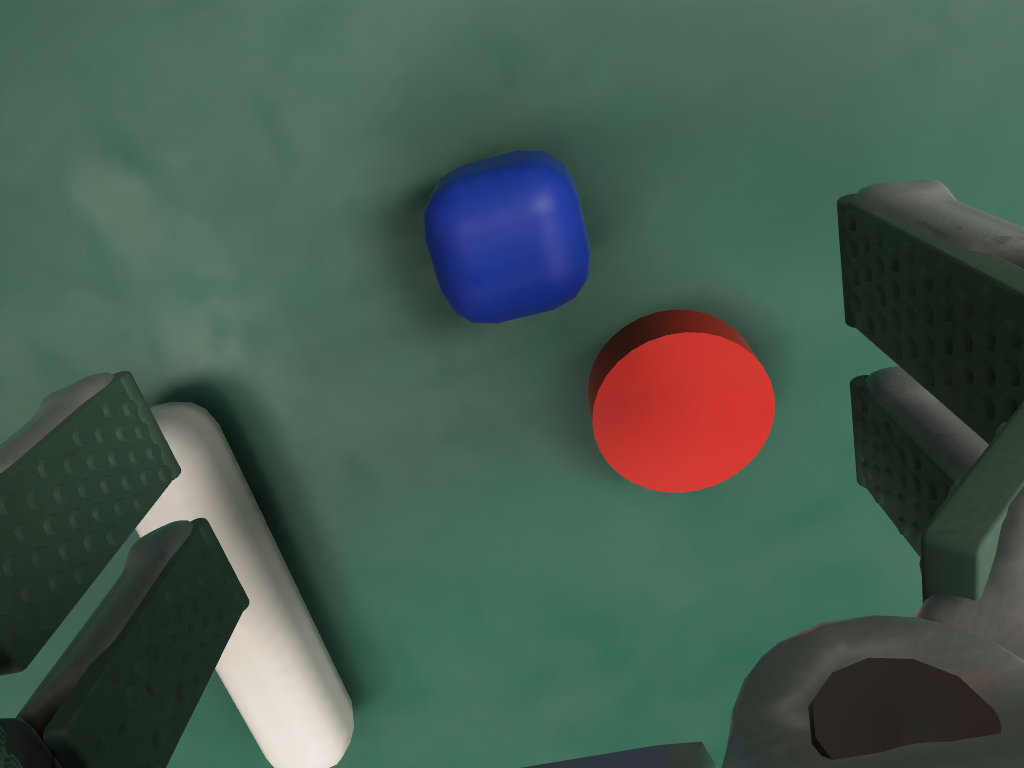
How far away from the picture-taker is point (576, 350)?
205 mm

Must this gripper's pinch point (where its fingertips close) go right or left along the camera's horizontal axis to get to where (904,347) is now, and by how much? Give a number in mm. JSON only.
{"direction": "right", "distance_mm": 52}

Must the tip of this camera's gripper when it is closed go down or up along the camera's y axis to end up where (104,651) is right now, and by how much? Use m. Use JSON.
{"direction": "down", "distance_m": 0.031}

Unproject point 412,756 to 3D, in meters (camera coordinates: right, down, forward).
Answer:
(-0.036, 0.133, 0.274)

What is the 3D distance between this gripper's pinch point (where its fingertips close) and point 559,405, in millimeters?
84

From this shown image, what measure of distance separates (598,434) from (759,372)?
0.043 meters

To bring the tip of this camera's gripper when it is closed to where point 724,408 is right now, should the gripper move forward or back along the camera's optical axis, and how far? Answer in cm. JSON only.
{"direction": "forward", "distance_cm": 6.5}

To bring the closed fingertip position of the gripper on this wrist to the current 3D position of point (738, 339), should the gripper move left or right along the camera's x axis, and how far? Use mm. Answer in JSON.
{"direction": "right", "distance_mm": 58}

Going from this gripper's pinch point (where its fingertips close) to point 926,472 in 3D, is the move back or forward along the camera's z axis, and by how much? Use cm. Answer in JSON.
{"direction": "back", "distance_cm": 2.6}

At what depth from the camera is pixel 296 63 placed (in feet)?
0.575

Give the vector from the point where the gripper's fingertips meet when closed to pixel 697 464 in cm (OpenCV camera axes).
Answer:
(5.0, 1.4, 7.2)

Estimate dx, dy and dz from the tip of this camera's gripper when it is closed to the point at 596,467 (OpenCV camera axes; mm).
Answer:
(26, 17, 92)

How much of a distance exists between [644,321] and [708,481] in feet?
0.151

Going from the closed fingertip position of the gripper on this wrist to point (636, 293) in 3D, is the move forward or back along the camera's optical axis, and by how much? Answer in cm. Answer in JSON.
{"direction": "forward", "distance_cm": 6.9}

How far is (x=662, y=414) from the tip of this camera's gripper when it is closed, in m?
0.077

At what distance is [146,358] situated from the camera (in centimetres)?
20.8

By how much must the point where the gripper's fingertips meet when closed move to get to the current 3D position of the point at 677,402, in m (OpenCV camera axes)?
(0.043, -0.002, 0.064)

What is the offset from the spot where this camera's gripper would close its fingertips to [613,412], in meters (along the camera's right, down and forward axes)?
(0.027, 0.000, 0.066)

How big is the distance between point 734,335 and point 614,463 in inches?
1.76

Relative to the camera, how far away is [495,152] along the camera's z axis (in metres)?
0.183
